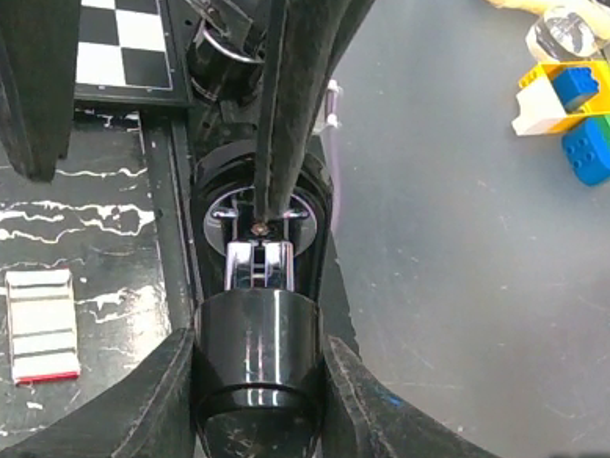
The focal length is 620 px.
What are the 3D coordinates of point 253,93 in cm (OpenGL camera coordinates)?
(-4.2, 10.8, -49.8)

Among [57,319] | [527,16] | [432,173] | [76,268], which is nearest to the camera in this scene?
[57,319]

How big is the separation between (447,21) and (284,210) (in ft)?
2.039

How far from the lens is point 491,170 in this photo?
0.605m

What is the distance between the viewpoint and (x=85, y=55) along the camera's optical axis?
0.452m

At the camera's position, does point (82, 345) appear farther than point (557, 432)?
No

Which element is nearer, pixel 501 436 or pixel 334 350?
pixel 334 350

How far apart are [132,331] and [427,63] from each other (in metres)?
0.405

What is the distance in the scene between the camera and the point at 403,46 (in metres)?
0.628

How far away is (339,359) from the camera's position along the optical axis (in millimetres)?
123

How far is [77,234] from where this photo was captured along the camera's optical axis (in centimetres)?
41.1

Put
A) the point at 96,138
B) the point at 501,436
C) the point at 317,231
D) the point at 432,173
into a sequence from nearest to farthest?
the point at 317,231
the point at 96,138
the point at 501,436
the point at 432,173

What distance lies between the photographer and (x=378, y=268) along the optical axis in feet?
1.647

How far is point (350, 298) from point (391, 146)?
160 millimetres

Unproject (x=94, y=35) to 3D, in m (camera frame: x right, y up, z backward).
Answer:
(-0.159, 0.146, -0.463)

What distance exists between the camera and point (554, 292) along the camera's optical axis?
57.3cm

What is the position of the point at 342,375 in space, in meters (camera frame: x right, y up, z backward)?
(0.007, -0.027, -0.113)

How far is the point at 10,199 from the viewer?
1.318ft

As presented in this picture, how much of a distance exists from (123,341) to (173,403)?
12.54 inches

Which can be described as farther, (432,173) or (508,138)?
(508,138)

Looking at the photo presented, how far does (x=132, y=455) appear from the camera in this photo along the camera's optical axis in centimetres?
7.4

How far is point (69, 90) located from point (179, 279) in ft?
1.055

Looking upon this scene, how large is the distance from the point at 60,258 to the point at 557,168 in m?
0.493
